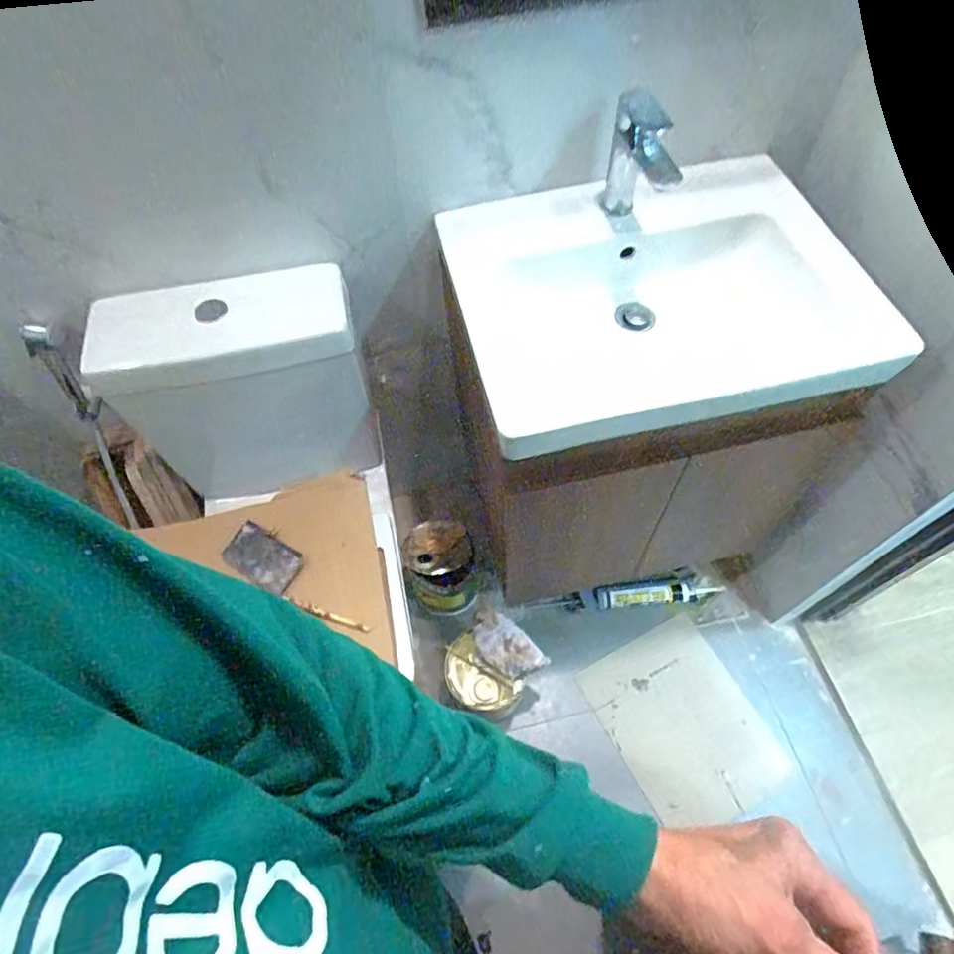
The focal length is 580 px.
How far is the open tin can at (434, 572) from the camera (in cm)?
136.9
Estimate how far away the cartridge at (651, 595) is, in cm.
141.6
